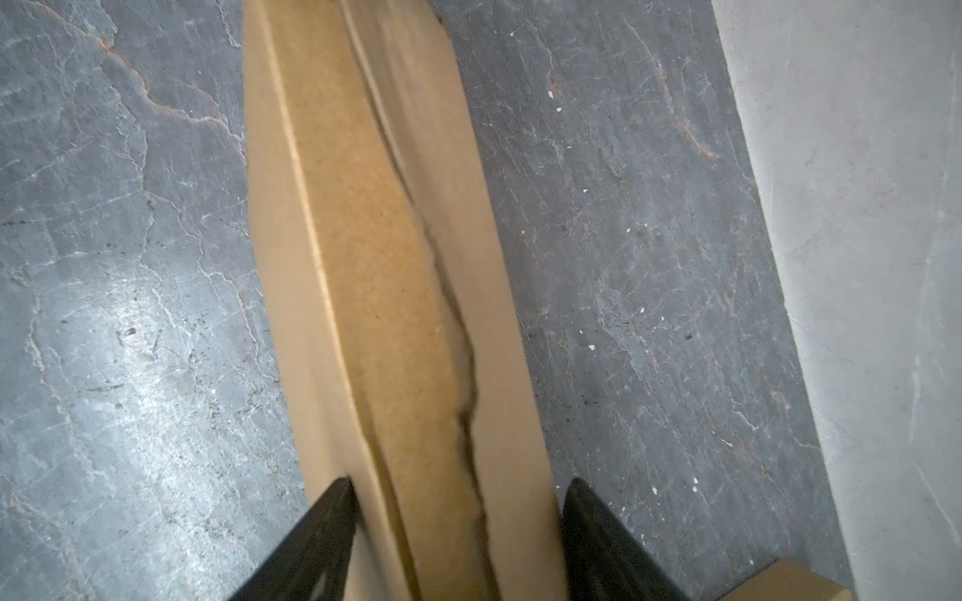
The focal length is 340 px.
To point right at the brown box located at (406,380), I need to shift 1 cm left and 4 cm up.
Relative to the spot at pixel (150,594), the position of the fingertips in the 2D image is higher.
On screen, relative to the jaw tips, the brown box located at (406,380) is higher.
